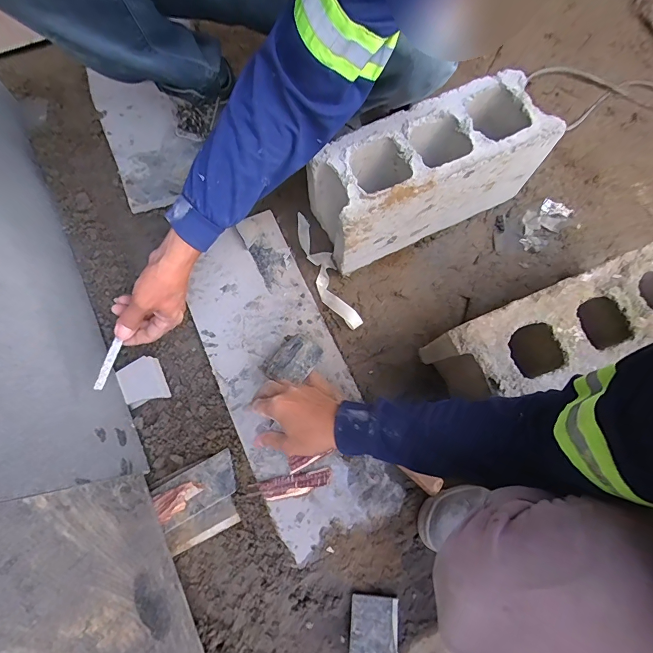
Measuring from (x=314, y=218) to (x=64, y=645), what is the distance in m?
0.678

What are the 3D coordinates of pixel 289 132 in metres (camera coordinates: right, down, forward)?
(-0.046, -0.244, 0.469)

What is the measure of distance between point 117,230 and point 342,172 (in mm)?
483

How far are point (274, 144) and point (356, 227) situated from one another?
165 mm

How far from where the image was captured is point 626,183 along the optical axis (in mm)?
823

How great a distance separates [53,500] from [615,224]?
1.057m

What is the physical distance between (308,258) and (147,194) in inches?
13.53

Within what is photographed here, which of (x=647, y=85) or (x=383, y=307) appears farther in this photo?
(x=647, y=85)

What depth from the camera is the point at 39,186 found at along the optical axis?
2.476ft

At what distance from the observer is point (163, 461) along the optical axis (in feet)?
2.125

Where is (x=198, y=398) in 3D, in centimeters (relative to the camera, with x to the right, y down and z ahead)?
(-22.5, 12.6, 65.5)

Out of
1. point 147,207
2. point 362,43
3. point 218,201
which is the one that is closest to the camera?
point 362,43

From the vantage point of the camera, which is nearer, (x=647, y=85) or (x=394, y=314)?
(x=394, y=314)

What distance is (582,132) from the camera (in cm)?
85.1

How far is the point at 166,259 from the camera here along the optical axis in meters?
0.498

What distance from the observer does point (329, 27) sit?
38.3cm

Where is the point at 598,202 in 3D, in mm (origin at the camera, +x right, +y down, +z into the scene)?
(583, -266, 800)

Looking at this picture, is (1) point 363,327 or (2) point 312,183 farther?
(1) point 363,327

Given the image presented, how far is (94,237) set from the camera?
75.7 cm

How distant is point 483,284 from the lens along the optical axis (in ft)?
2.394

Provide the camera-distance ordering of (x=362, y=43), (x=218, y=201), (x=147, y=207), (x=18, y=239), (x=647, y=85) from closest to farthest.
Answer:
(x=362, y=43), (x=218, y=201), (x=18, y=239), (x=147, y=207), (x=647, y=85)

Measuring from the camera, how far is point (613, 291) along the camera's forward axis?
524 millimetres

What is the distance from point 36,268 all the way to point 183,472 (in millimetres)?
407
